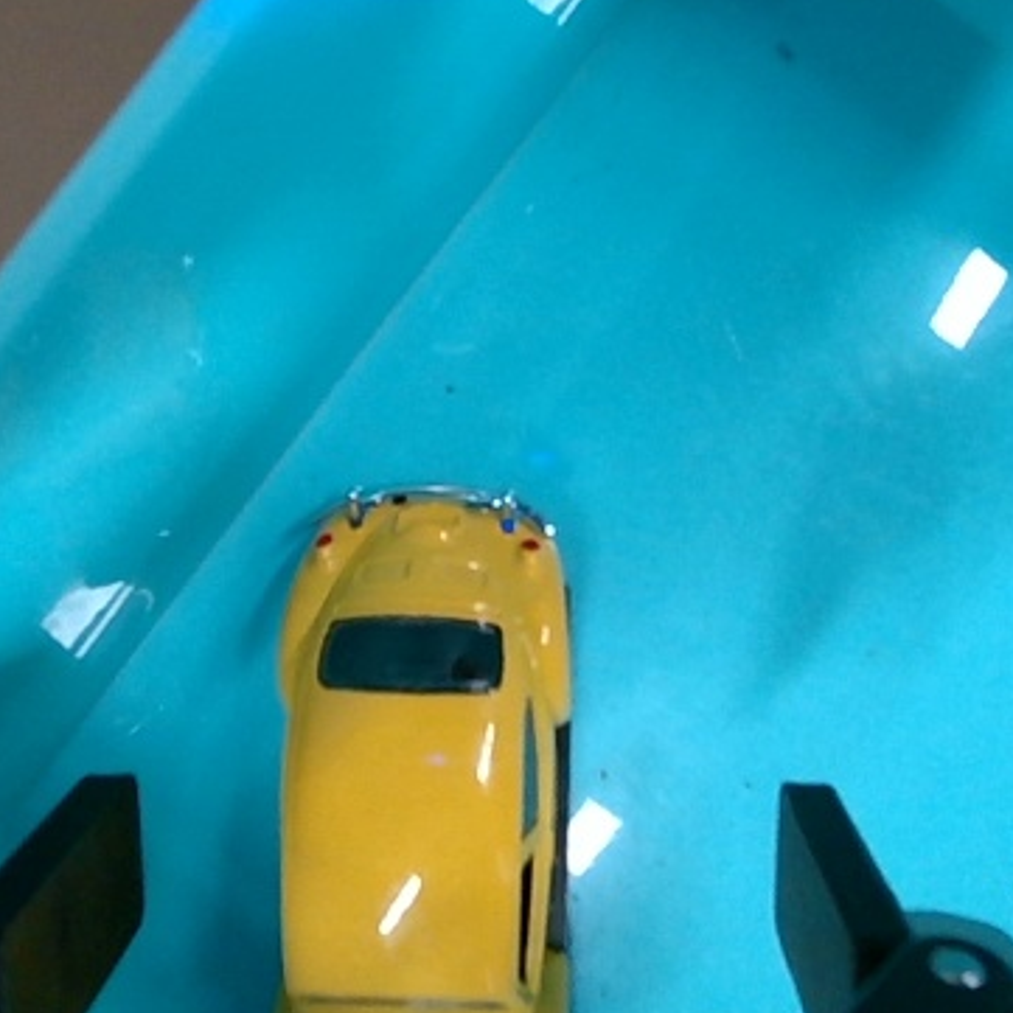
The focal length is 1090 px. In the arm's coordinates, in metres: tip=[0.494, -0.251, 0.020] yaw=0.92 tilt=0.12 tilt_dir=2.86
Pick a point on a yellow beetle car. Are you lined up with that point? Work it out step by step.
Yellow beetle car: pixel (425, 658)
Spot straight below the gripper: (468, 806)
Error right in the picture ≈ -0.004 m
Error up in the picture ≈ 0.026 m
Picture right, in the arm's axes = (cos(yaw), sin(yaw)) = (cos(0.92), sin(0.92)) = (0.606, 0.796)
Picture up, in the arm's axes = (-sin(yaw), cos(yaw)) = (-0.796, 0.606)
Move = error right × picture right + error up × picture up = -0.004 × (0.606, 0.796) + 0.026 × (-0.796, 0.606) = (-0.023, 0.013) m
Target = tip + move = (0.494, -0.251) + (-0.023, 0.013) = (0.471, -0.238) m
Length of the move = √((-0.023)² + 0.013²) = 0.026 m
Lined up (within 0.02 m)? 0.026 ≥ 0.02, so no
